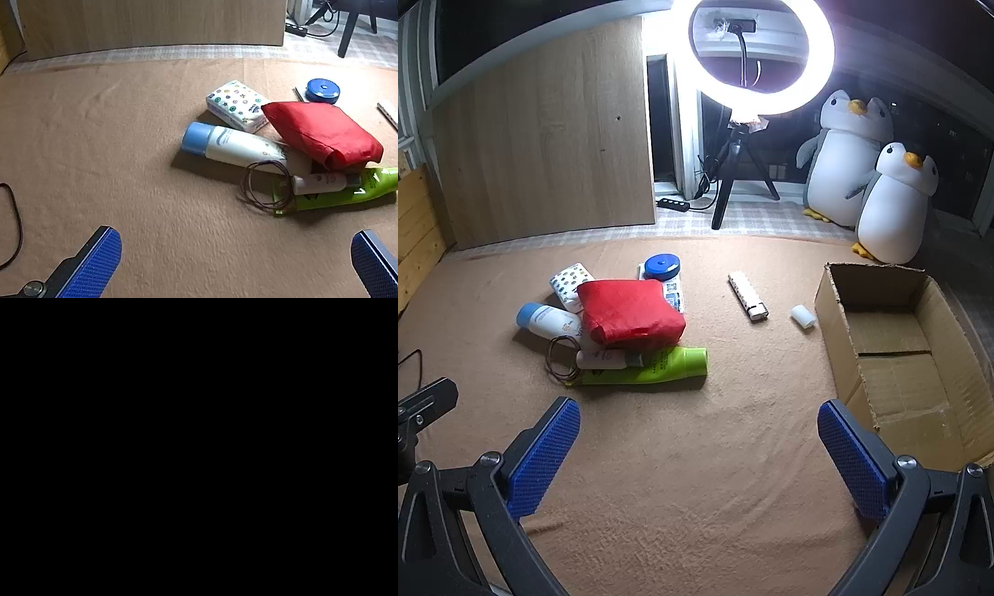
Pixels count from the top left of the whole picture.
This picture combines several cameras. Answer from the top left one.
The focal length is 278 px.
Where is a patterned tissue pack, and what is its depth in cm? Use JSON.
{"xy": [238, 106], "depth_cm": 34.5}
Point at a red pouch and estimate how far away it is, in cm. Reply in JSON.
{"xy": [322, 133], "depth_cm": 27.5}
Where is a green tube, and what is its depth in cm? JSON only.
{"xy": [346, 194], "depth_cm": 27.6}
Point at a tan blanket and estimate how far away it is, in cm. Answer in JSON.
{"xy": [190, 268], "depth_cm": 24.3}
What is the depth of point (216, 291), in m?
0.229
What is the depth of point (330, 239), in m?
0.260
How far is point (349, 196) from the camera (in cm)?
27.6
